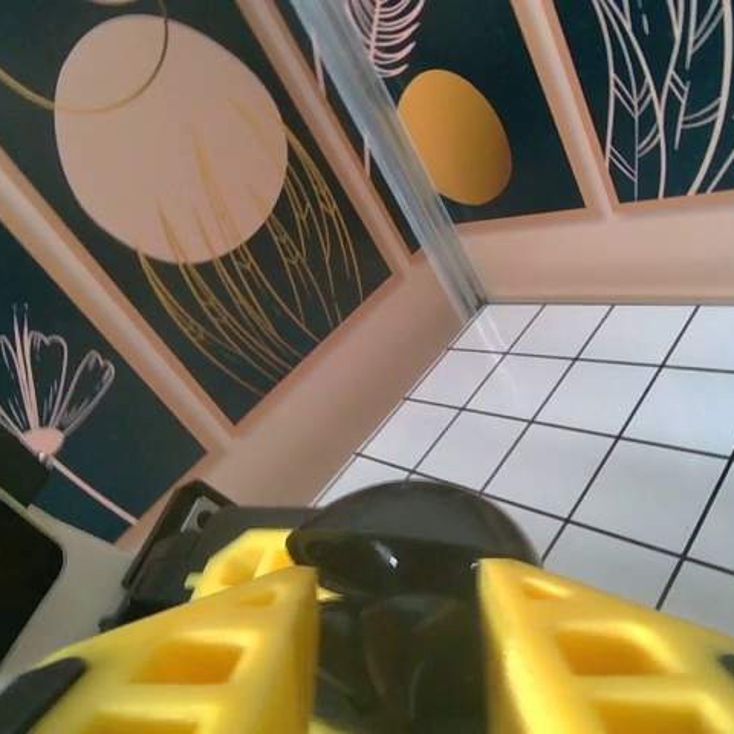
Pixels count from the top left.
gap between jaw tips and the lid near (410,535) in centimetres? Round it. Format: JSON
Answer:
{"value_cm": 1}
